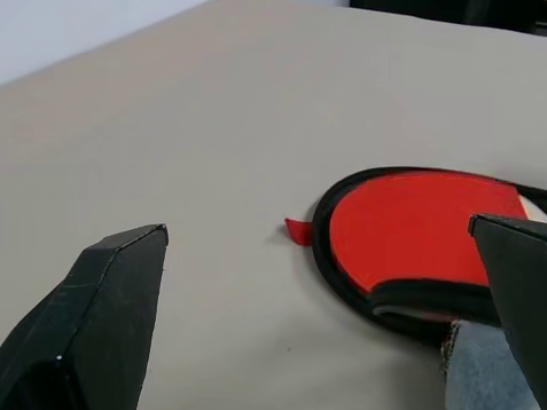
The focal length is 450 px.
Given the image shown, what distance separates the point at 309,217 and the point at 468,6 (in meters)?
0.862

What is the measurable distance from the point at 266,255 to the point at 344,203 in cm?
6.9

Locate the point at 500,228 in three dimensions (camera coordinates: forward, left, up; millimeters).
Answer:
(93, -47, -5)

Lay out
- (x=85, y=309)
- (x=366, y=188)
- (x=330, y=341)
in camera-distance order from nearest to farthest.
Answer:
(x=85, y=309)
(x=330, y=341)
(x=366, y=188)

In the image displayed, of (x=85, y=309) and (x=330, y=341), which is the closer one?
(x=85, y=309)

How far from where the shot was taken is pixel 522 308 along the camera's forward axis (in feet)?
0.278

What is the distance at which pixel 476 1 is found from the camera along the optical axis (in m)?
0.989

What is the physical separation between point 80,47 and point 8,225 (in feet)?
1.284

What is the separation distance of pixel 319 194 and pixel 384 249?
0.261 feet

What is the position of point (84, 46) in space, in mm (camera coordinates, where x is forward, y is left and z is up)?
(635, 272, 229)

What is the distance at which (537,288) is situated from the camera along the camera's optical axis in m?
0.080

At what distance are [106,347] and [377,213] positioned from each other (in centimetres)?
26.6

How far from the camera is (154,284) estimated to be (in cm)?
9.6

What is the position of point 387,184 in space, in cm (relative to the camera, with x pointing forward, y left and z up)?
(33.8, -8.5, 1.5)

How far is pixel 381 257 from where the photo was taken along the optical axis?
11.19 inches

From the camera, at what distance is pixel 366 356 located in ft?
0.799

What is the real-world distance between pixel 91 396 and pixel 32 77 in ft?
1.902

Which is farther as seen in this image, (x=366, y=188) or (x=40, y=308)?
(x=366, y=188)

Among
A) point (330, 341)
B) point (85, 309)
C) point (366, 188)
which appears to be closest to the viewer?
point (85, 309)

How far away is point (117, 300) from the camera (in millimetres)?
75

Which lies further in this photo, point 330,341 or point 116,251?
point 330,341

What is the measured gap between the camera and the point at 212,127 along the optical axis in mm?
429

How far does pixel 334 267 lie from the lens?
28.4 cm
